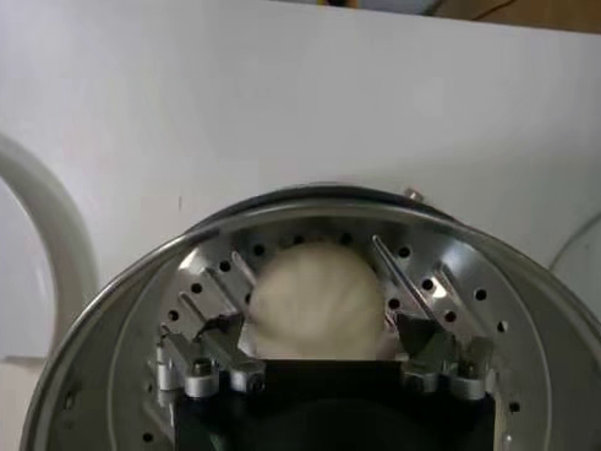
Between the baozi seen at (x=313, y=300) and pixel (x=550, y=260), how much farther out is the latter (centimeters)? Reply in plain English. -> The camera's distance to pixel (x=550, y=260) is greater than its distance to the baozi seen at (x=313, y=300) by 15.8 cm.
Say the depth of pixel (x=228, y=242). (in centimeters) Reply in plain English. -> The range from the camera to pixel (x=228, y=242) is 25.6 cm.
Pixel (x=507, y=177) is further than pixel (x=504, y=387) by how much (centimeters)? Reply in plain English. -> From the viewpoint, pixel (x=507, y=177) is farther than pixel (x=504, y=387) by approximately 12.5 cm.
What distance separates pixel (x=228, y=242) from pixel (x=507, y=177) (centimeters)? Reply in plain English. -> The vector from pixel (x=228, y=242) to pixel (x=507, y=177) has a length of 27.5 cm.
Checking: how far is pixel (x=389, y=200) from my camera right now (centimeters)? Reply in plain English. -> The camera sees pixel (x=389, y=200) at a depth of 20.3 cm.
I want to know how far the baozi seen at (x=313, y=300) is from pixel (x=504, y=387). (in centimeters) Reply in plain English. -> Pixel (x=504, y=387) lies at a distance from the baozi seen at (x=313, y=300) of about 13.8 cm.
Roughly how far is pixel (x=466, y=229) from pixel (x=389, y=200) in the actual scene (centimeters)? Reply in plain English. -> A straight line from pixel (x=466, y=229) to pixel (x=389, y=200) would be 5.0 cm long.
